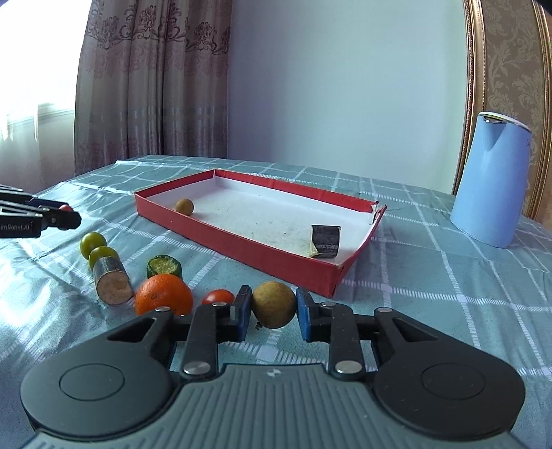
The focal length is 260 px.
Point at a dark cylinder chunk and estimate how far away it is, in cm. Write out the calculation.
Location: (325, 241)
Edges: (311, 240), (339, 243)
Span in pixels = sqrt((339 - 311)^2 + (243 - 240)^2) = 28 px
Real span ≈ 3.0 cm
Depth = focal length * real span / span in pixels = 260 * 3.0 / 28 = 27.9 cm
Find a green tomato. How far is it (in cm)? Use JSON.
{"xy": [102, 254], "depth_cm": 21.1}
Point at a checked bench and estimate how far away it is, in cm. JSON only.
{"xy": [431, 276], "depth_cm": 25.4}
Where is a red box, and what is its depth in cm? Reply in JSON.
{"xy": [238, 238], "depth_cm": 25.0}
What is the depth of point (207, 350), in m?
0.07
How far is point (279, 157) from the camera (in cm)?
131.9
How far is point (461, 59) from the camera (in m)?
0.66
